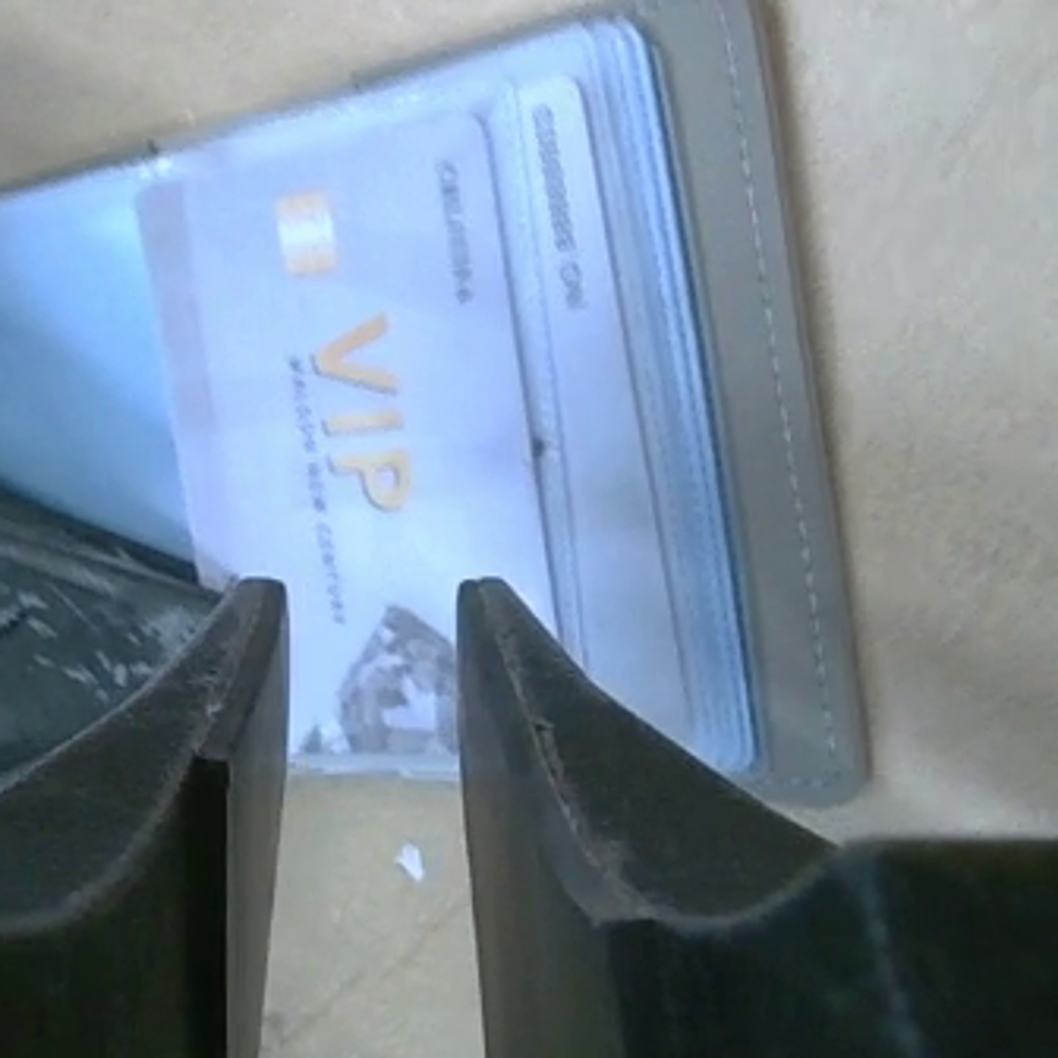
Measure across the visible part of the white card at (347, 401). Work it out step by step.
Physical size ~ 9.0 cm
Opposite edges: (308, 138), (402, 767)
Size in pixels = sqrt((402 - 308)**2 + (767 - 138)**2) = 636 px
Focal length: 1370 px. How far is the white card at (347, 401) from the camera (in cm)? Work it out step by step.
Distance from the camera = focal length * physical size / size in pixels = 1370 * 9.0 / 636 = 19.4 cm
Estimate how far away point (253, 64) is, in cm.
21.2
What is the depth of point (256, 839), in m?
0.116
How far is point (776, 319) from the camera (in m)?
0.159
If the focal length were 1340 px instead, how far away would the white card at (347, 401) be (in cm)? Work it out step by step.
Distance from the camera = focal length * physical size / size in pixels = 1340 * 9.0 / 636 = 19.0 cm
